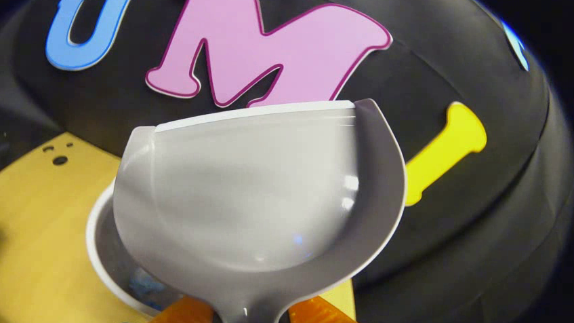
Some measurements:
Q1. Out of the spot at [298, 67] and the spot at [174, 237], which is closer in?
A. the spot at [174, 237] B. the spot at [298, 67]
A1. A

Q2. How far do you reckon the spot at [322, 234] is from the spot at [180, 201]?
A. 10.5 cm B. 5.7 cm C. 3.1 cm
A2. A

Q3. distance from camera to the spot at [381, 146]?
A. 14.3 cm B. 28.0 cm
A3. A

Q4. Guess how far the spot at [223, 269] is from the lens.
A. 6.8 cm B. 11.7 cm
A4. B

